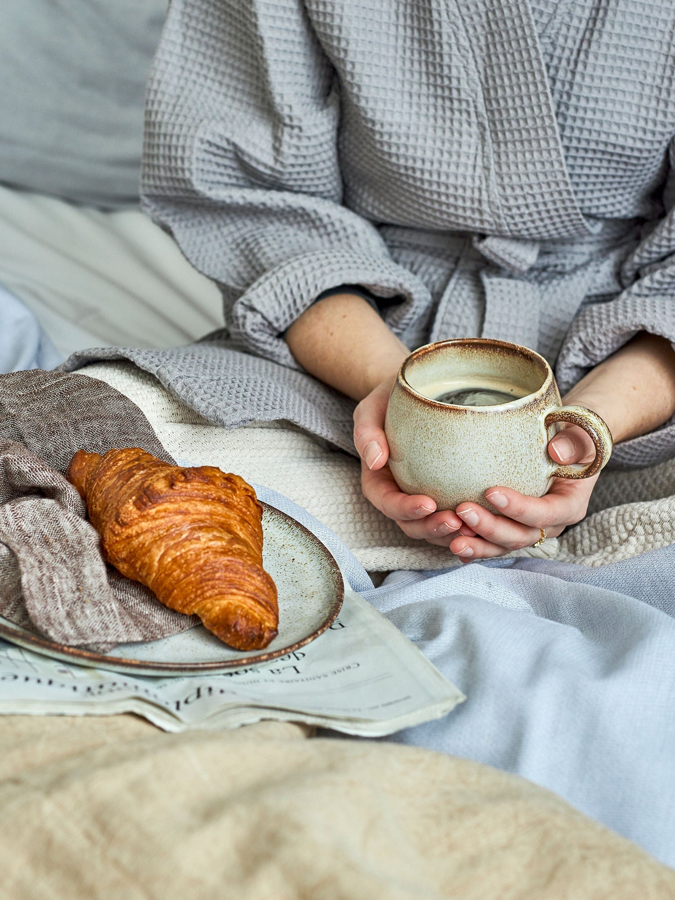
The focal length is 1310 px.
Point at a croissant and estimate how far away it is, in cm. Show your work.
Position in the image: (183, 539)
Edges: (77, 451), (277, 625)
Span in the image = √((277 - 77)² + (625 - 451)²) = 265 px
True span ≈ 14.2 cm
Distance from the camera = focal length × true span / span in the image = 1310 × 14.2 / 265 = 70.2 cm
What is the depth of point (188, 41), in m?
0.997
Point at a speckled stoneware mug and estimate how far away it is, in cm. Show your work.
Position in the image: (480, 431)
Edges: (387, 416), (610, 434)
Span in the image = √((610 - 387)² + (434 - 416)²) = 224 px
True span ≈ 13.1 cm
Distance from the camera = focal length × true span / span in the image = 1310 × 13.1 / 224 = 76.6 cm
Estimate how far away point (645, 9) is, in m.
0.918
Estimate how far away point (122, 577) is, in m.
0.720
